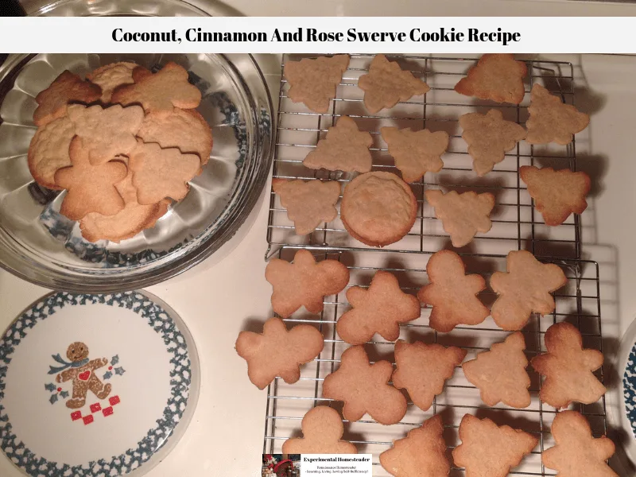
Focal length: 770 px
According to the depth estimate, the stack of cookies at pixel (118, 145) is 761 millimeters from the camera.
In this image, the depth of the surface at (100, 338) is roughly 824 millimeters.
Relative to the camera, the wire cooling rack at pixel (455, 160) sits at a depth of 868 millimeters.
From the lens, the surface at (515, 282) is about 784 millimeters away.
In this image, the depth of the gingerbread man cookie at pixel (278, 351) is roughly 783 millimeters.
